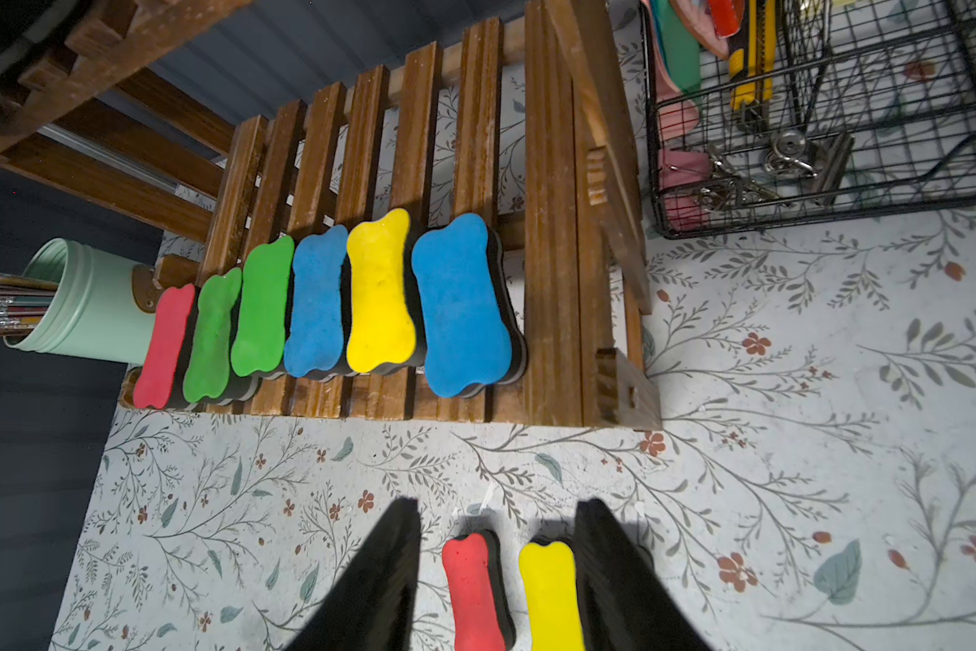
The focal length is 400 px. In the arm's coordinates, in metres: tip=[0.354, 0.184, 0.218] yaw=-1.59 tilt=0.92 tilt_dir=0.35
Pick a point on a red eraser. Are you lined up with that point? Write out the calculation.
Red eraser: at (174, 308)
Spot straight below the gripper: (633, 482)
Offset right in the picture ≈ -0.245 m
Offset up in the picture ≈ 0.093 m
Picture right, in the arm's axes = (cos(yaw), sin(yaw)) = (cos(-1.59), sin(-1.59)) = (-0.019, -1.000)
Picture up, in the arm's axes = (-sin(yaw), cos(yaw)) = (1.000, -0.019)
Move = offset right * picture right + offset up * picture up = -0.245 * (-0.019, -1.000) + 0.093 * (1.000, -0.019) = (0.098, 0.243) m
Goal = tip + move = (0.354, 0.184) + (0.098, 0.243) = (0.452, 0.427) m
Distance to move = sqrt(0.098^2 + 0.243^2) = 0.262 m
Lined up (within 0.02 m)? 0.262 >= 0.02, so no
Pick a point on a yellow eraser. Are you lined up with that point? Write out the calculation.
Yellow eraser: at (384, 340)
Spot straight below the gripper: (633, 482)
Offset right in the picture ≈ -0.076 m
Offset up in the picture ≈ 0.058 m
Picture right, in the arm's axes = (cos(yaw), sin(yaw)) = (cos(-1.59), sin(-1.59)) = (-0.019, -1.000)
Picture up, in the arm's axes = (-sin(yaw), cos(yaw)) = (1.000, -0.019)
Move = offset right * picture right + offset up * picture up = -0.076 * (-0.019, -1.000) + 0.058 * (1.000, -0.019) = (0.059, 0.075) m
Goal = tip + move = (0.354, 0.184) + (0.059, 0.075) = (0.413, 0.259) m
Distance to move = sqrt(0.059^2 + 0.075^2) = 0.095 m
Lined up (within 0.02 m)? 0.095 >= 0.02, so no
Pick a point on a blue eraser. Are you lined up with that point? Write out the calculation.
Blue eraser: at (317, 338)
Spot straight below the gripper: (633, 482)
Offset right in the picture ≈ -0.119 m
Offset up in the picture ≈ 0.064 m
Picture right, in the arm's axes = (cos(yaw), sin(yaw)) = (cos(-1.59), sin(-1.59)) = (-0.019, -1.000)
Picture up, in the arm's axes = (-sin(yaw), cos(yaw)) = (1.000, -0.019)
Move = offset right * picture right + offset up * picture up = -0.119 * (-0.019, -1.000) + 0.064 * (1.000, -0.019) = (0.066, 0.118) m
Goal = tip + move = (0.354, 0.184) + (0.066, 0.118) = (0.420, 0.302) m
Distance to move = sqrt(0.066^2 + 0.118^2) = 0.135 m
Lined up (within 0.02 m)? 0.135 >= 0.02, so no
